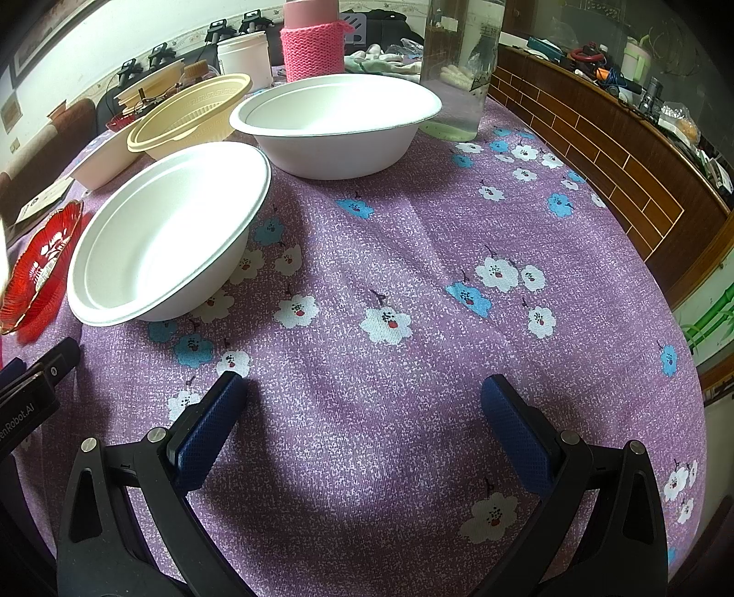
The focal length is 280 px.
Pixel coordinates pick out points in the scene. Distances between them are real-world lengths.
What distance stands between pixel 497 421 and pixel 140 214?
0.23 m

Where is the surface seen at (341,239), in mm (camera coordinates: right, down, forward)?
(-12, -34, 156)

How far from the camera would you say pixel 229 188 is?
0.469ft

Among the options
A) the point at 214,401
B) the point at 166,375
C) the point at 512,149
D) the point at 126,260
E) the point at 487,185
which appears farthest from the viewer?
the point at 512,149

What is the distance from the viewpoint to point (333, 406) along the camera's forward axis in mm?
109

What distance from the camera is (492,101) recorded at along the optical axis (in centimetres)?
28.3

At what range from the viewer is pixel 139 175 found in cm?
13.4

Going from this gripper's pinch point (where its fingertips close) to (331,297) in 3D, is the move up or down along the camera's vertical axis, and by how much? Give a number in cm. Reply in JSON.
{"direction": "up", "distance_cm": 3.8}

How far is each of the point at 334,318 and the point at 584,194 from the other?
228mm

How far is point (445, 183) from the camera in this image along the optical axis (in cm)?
19.0

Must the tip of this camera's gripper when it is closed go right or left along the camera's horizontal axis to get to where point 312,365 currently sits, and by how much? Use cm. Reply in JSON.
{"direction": "left", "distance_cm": 2.3}

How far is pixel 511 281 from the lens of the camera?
0.14 m

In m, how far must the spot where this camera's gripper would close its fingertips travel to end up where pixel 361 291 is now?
0.04

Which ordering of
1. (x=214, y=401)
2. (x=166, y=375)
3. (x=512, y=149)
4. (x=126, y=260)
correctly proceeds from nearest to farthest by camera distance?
(x=214, y=401) < (x=166, y=375) < (x=126, y=260) < (x=512, y=149)

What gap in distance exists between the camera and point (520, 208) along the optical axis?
177mm

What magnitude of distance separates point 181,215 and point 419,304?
16.2 centimetres

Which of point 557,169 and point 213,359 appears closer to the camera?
point 213,359

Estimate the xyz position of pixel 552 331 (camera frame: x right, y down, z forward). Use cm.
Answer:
(10.1, 1.6, 12.6)

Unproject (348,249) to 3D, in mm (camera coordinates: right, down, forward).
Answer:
(-8, -28, 152)

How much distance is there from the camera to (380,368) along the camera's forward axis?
0.386ft

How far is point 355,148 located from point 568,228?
6.32 inches

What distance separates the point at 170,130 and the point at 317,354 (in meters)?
0.33

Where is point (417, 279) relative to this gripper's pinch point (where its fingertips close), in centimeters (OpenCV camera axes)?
(2.6, -4.7, 1.2)

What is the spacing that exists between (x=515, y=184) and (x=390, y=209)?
0.12 meters

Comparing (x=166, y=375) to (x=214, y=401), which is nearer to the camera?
(x=214, y=401)

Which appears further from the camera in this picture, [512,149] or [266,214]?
[512,149]

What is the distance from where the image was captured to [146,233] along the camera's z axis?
0.15m
